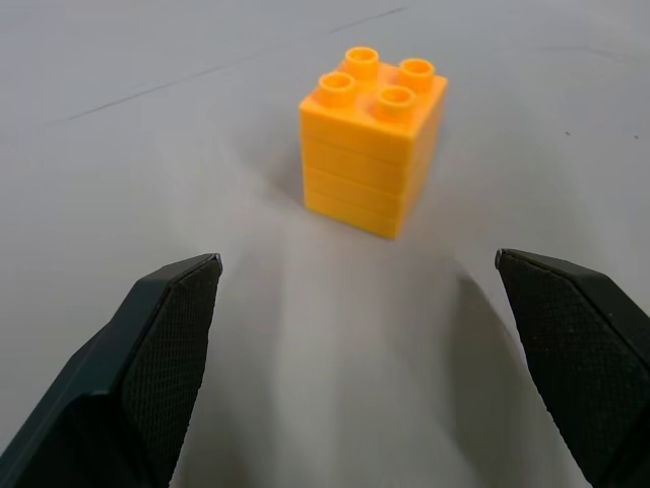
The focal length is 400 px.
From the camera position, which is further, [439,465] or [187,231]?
[187,231]

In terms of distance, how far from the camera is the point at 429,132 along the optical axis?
116mm

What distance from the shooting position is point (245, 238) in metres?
0.13

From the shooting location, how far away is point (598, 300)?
0.07 metres

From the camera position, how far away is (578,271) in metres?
0.07

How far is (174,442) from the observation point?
6.9 cm

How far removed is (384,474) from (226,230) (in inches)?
3.34

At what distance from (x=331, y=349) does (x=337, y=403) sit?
0.046 ft

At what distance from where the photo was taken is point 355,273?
0.12m

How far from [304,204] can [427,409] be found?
0.08 metres

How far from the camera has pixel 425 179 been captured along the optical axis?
0.452ft

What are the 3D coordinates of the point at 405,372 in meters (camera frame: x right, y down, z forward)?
(0.020, 0.032, 0.101)

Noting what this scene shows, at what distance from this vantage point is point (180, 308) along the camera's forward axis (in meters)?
0.07

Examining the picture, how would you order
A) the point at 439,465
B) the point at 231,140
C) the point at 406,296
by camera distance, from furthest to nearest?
1. the point at 231,140
2. the point at 406,296
3. the point at 439,465

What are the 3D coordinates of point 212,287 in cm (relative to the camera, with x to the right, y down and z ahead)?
(-2.7, 1.0, 9.6)

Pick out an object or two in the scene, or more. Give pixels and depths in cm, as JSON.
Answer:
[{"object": "cube", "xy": [373, 142], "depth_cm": 10.5}]

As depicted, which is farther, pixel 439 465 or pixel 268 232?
pixel 268 232

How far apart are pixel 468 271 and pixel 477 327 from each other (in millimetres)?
18
